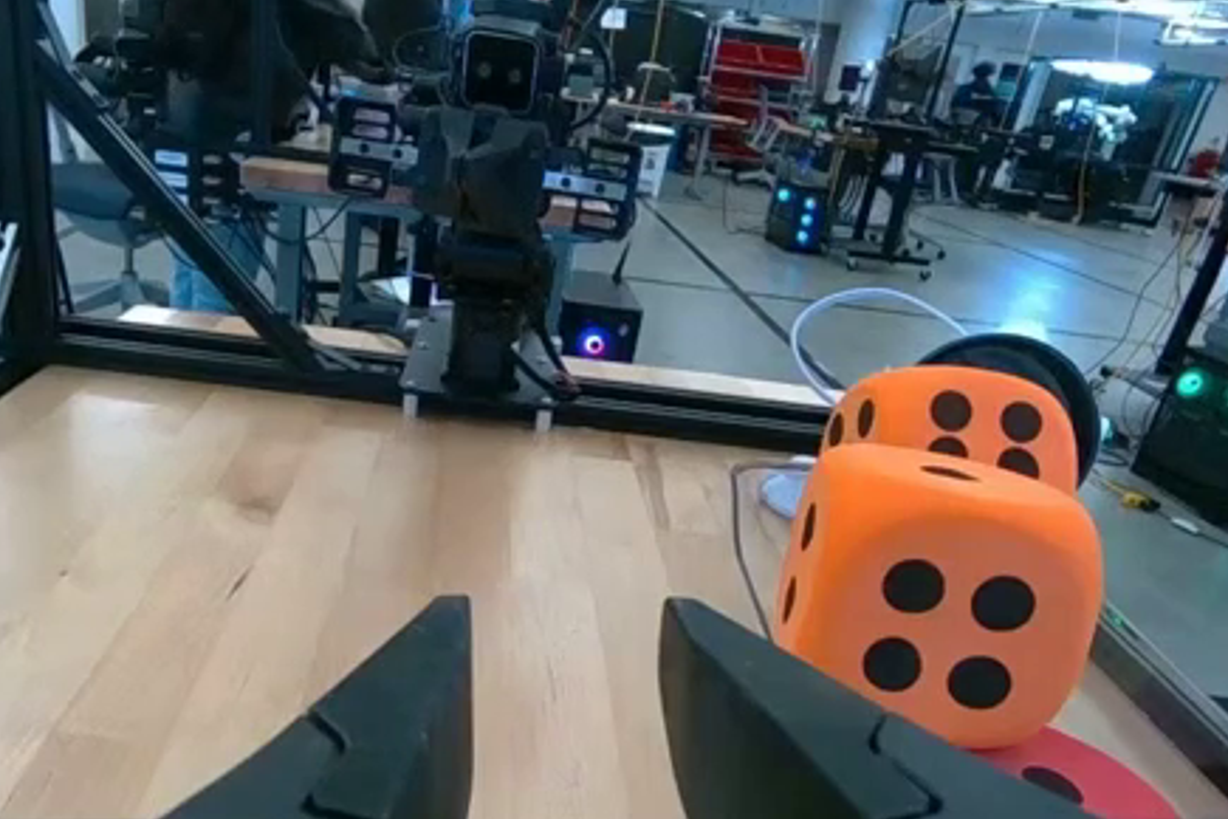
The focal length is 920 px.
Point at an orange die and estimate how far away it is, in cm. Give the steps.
Position in the image: (944, 410)
Endpoints: (841, 399), (1072, 438)
Span in the image = sqrt((1072 - 841)^2 + (438 - 399)^2) = 234 px
True span: about 8.5 cm
Depth = focal length * true span / span in the image = 920 * 8.5 / 234 = 33.4 cm
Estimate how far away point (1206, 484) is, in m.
2.920
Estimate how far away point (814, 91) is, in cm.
502.8
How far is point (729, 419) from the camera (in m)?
0.761
